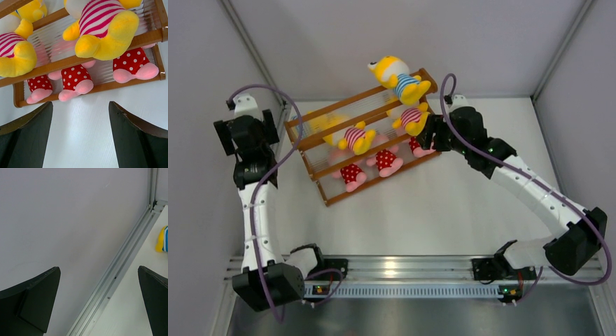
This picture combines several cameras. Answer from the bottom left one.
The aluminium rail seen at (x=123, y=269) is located 364 mm from the end effector's fingertips.
